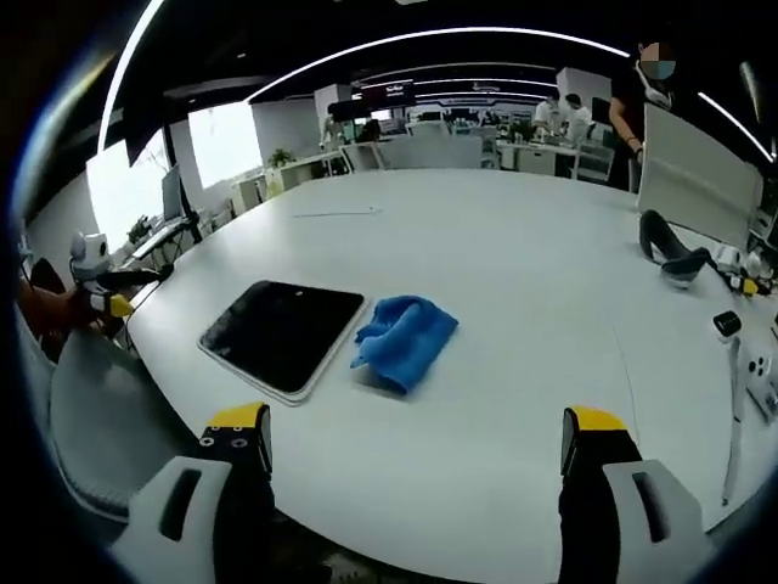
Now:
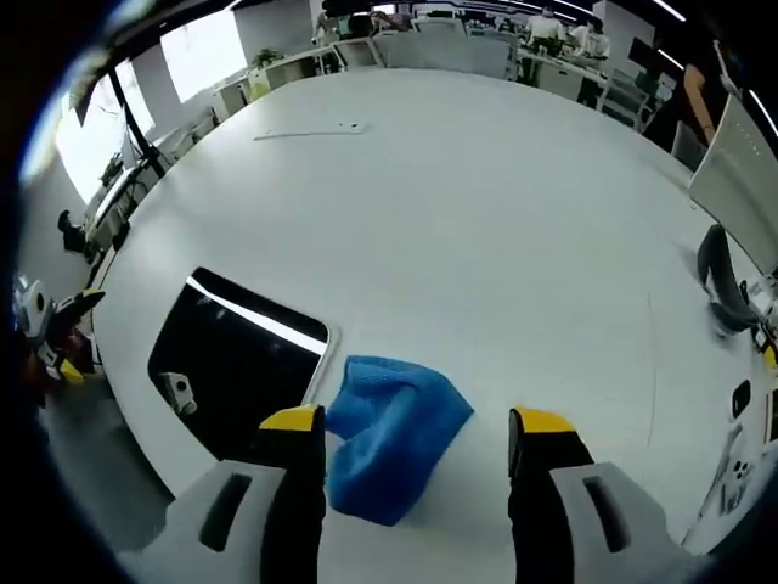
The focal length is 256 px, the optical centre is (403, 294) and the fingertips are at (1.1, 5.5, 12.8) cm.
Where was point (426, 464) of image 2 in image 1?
[429, 354]
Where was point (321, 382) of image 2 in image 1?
[357, 322]
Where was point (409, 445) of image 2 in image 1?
[416, 335]
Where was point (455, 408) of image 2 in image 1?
[446, 319]
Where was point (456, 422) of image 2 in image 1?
[447, 329]
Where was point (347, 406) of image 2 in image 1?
[375, 327]
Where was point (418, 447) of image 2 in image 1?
[423, 339]
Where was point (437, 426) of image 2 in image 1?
[434, 329]
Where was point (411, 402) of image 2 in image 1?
[417, 312]
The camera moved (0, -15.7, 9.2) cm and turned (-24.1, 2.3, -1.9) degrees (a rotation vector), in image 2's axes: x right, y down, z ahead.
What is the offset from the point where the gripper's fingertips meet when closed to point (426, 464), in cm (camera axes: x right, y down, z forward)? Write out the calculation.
Same point in image 1: (429, 354)
Lens distortion: too large to triangulate
Estimated depth ≈ 14.4 cm
Right of the camera ≈ 1.5 cm
Down from the camera ≈ 11.4 cm
From the fingertips = (right, down, depth) - fingertips = (1.5, 11.4, 14.4) - (1.1, 5.5, 12.8) = (0.4, 5.9, 1.6) cm
Between the fingers? no
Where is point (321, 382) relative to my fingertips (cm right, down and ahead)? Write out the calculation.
Same point in image 1: (357, 322)
Lens distortion: small
Without the rotation = (357, 322) rotated by (24.1, -2.3, 1.9) degrees = (345, 209)
Parallax in y = 209 - 382 = -173 px
Pixels from centre = 209 - 294 = -85 px
Depth = (focal length * move down - pixels from centre * move ahead) / parallax = (256 * (-15.7) - (-85) * 9.2) / (-173) = (-4019.2 - (-782)) / (-173) = -3237.2 / (-173) = 18.7 cm
Right of the camera ≈ -6.5 cm
Down from the camera ≈ 7.0 cm
From the fingertips = (right, down, depth) - fingertips = (-6.5, 7.0, 18.7) - (1.1, 5.5, 12.8) = (-7.6, 1.5, 5.9) cm
Between the fingers? no
